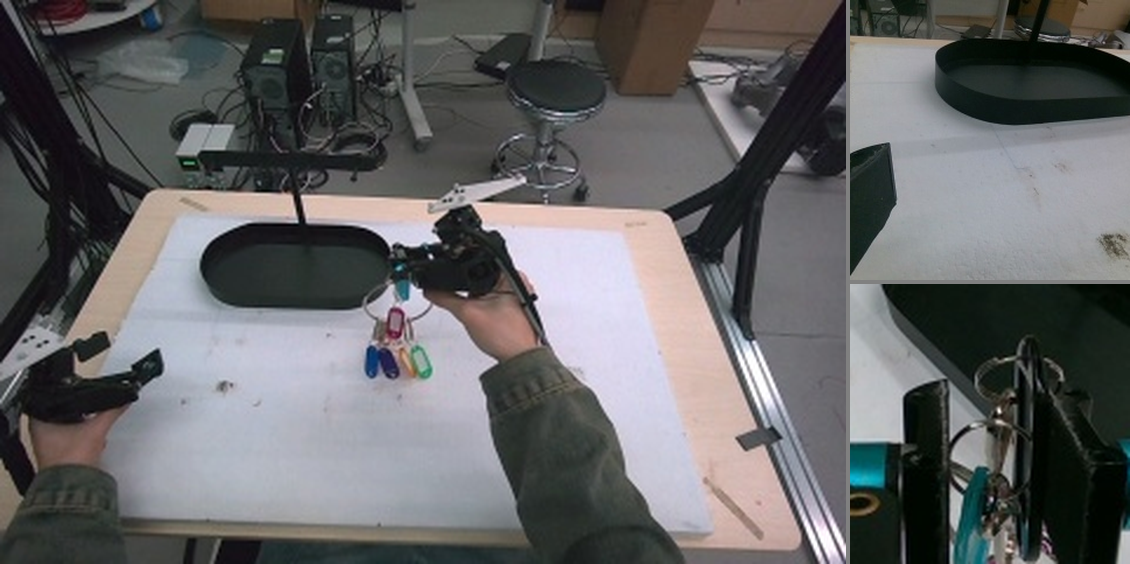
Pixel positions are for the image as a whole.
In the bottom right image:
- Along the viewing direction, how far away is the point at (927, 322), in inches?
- ~16.2 in.
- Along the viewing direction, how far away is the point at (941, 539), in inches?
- ~3.4 in.
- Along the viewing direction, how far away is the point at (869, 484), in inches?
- ~3.1 in.
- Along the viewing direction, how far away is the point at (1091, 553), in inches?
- ~3.4 in.
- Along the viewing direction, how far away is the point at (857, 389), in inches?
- ~14.7 in.
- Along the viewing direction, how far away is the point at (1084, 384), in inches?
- ~13.9 in.
